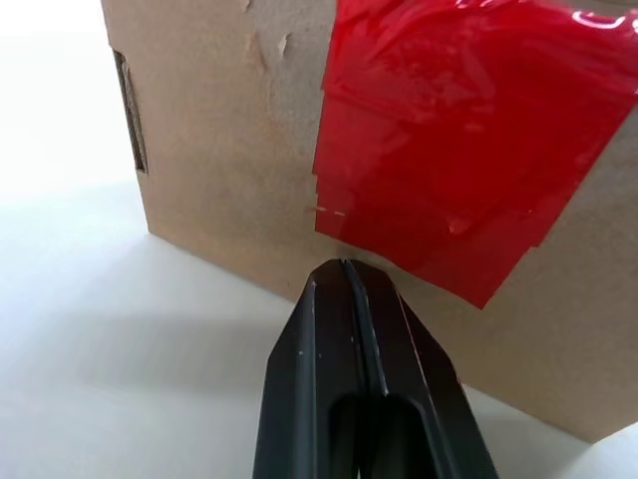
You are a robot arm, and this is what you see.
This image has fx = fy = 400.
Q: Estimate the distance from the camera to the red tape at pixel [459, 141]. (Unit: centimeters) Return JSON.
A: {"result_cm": 6.4}
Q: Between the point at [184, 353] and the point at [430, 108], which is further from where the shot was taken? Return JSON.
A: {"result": "point at [184, 353]"}
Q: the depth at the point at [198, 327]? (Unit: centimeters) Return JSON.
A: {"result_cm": 10.7}
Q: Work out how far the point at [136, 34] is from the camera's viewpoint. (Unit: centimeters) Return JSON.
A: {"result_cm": 8.4}
